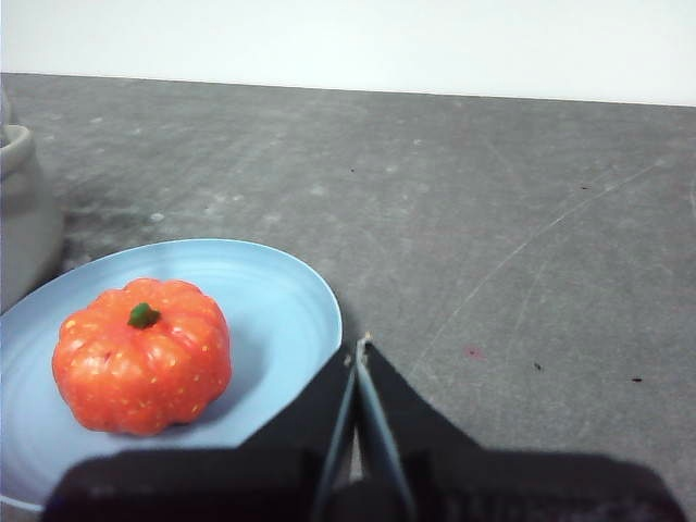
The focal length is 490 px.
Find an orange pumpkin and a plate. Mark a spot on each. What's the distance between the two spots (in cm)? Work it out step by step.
Orange pumpkin: pixel (141, 358), depth: about 21.9 cm
Plate: pixel (281, 310), depth: about 32.1 cm
Gap across the image: about 4.7 cm
Depth gap = 32.1 - 21.9 = 10.2 cm
Total distance = sqrt(gap across the image^2 + depth gap^2) = sqrt(4.7^2 + 10.2^2) = 11.2 cm
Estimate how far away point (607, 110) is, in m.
0.655
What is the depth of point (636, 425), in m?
0.250
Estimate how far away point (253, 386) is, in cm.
27.2
